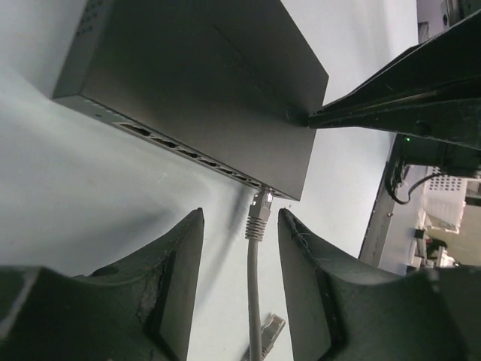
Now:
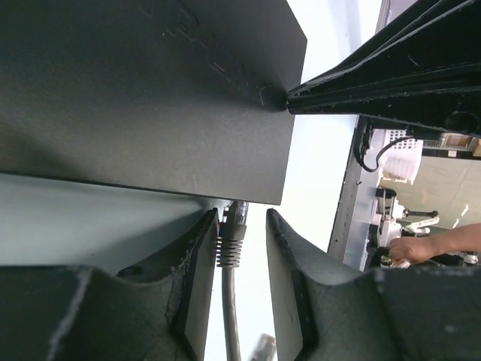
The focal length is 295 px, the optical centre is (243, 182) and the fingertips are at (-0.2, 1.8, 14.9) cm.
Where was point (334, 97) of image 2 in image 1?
[340, 114]
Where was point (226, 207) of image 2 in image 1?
[256, 194]
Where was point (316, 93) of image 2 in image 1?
[328, 112]
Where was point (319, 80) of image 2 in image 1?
[330, 103]
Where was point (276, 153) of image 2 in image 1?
[298, 157]
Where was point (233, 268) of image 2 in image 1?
[257, 241]
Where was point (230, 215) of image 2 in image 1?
[259, 200]
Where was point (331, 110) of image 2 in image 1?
[339, 124]
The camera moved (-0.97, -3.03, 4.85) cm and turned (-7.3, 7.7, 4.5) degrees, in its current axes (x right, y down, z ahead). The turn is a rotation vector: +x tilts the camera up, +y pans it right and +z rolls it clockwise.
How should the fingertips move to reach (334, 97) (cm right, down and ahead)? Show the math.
In image 1: (340, 114)
Lens distortion: small
Without the rotation = (340, 114) rotated by (7.3, -7.7, -4.5) degrees = (294, 70)
Parallax in x = 294 - 334 = -40 px
Pixels from centre = 294 - 243 = 51 px
Depth = (focal length · move right - pixels from centre · move ahead) / parallax = (295 · (-0.97) - 51 · 4.85) / (-40) = (-286.15 - 247.35) / (-40) = -533.5 / (-40) = 13.3 cm
Right of the camera = (x - centre x) · depth / focal length = (334 - 243) · 13.3 / 295 = 4.1 cm
Down from the camera = (y - centre y) · depth / focal length = (97 - 182) · 13.3 / 295 = -3.8 cm
From the fingertips = (right, down, depth) - fingertips = (4.1, -3.8, 13.3) - (-0.2, 1.8, 14.9) = (4.3, -5.6, -1.6) cm
Between the fingers? no
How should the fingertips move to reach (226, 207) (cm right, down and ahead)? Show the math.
In image 1: (256, 194)
Lens distortion: small
Without the rotation = (256, 194) rotated by (7.3, -7.7, -4.5) degrees = (216, 157)
Parallax in y = 157 - 207 = -50 px
Pixels from centre = 157 - 182 = -25 px
Depth = (focal length · move down - pixels from centre · move ahead) / parallax = (295 · (-3.03) - (-25) · 4.85) / (-50) = (-893.85 - (-121.25)) / (-50) = -772.6 / (-50) = 15.5 cm
Right of the camera = (x - centre x) · depth / focal length = (226 - 243) · 15.5 / 295 = -0.9 cm
Down from the camera = (y - centre y) · depth / focal length = (207 - 182) · 15.5 / 295 = 1.3 cm
From the fingertips = (right, down, depth) - fingertips = (-0.9, 1.3, 15.5) - (-0.2, 1.8, 14.9) = (-0.7, -0.5, 0.6) cm
Between the fingers? maybe
